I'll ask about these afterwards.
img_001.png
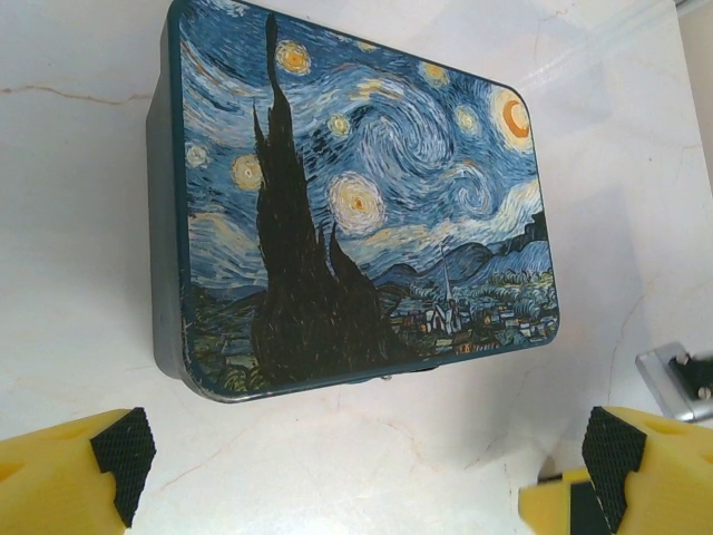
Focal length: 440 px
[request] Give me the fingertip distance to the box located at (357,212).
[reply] I'd put it at 3.3 inches.
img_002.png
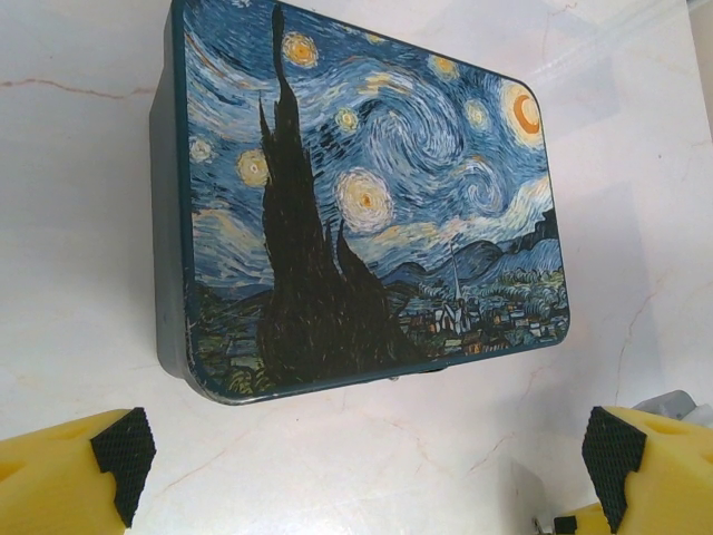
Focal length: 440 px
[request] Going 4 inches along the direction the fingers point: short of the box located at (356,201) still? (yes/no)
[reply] No.
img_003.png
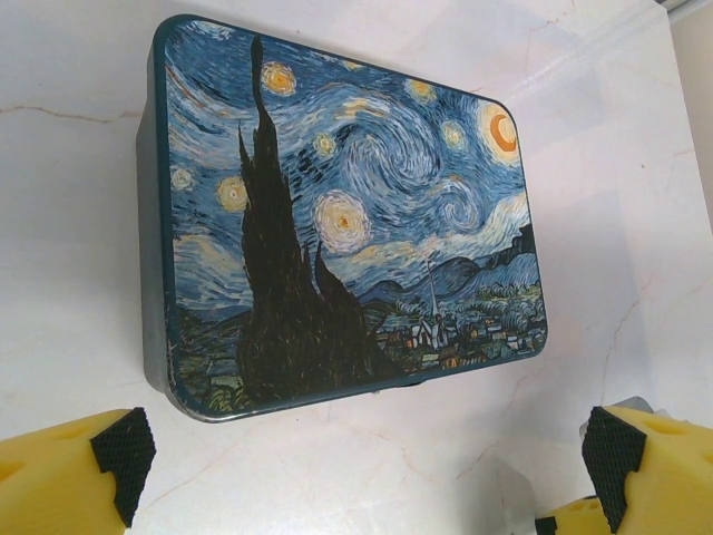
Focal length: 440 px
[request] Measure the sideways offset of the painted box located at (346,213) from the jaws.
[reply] Around 0.2 inches left.
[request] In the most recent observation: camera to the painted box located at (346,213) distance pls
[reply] 6.3 inches.
